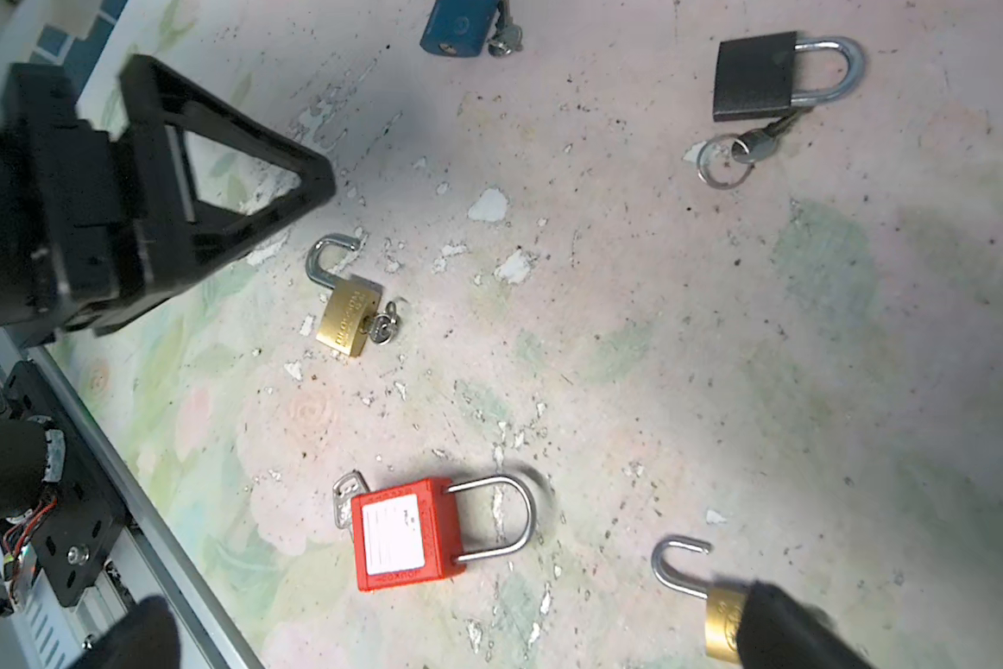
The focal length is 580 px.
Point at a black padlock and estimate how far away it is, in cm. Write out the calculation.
Pixel: (756, 92)
Endpoints: (783, 32), (792, 111)
Size in the image = sqrt((792 - 783)**2 + (111 - 32)**2) = 80 px
True size ~ 3.2 cm
Distance from the camera = focal length * true size / size in the image = 580 * 3.2 / 80 = 23.2 cm
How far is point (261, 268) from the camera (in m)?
0.37
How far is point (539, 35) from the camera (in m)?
0.31
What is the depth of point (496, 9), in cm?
32.1
